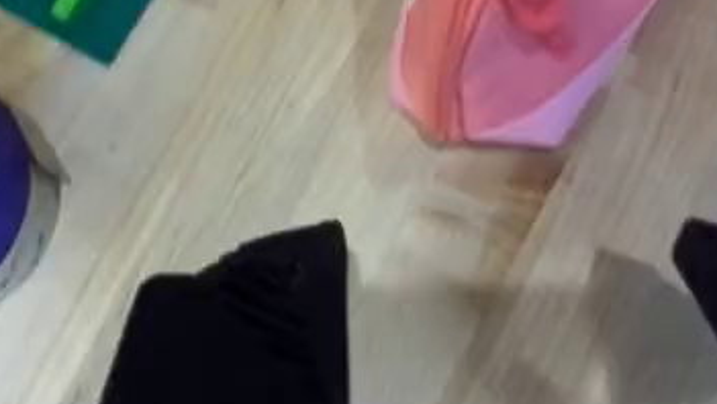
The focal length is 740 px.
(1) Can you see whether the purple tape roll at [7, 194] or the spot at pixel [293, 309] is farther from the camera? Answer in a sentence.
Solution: It would be the purple tape roll at [7, 194].
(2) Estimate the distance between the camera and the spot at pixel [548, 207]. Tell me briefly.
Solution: 311 millimetres.
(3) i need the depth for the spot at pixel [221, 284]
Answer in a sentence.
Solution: The spot at pixel [221, 284] sits about 158 millimetres away.
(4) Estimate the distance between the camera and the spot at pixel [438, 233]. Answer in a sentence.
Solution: The spot at pixel [438, 233] sits about 313 millimetres away.
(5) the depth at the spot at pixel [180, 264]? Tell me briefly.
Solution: Estimated at 320 millimetres.
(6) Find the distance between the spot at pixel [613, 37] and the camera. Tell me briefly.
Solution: About 283 millimetres from the camera.
